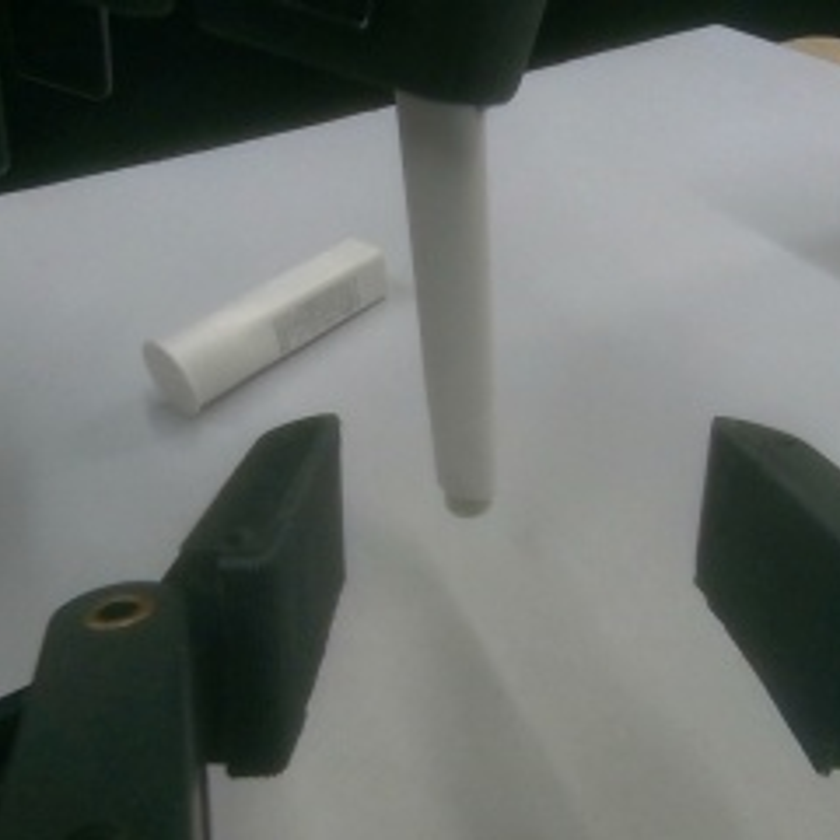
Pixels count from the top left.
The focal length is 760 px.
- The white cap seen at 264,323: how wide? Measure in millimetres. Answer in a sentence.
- The breadth of the white cap seen at 264,323 is about 25 mm.
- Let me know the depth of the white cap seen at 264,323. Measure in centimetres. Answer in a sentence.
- From the viewpoint of this photo, the white cap seen at 264,323 is 25.2 cm away.
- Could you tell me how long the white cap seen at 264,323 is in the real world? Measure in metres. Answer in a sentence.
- At its longest, the white cap seen at 264,323 measures roughly 0.090 m.
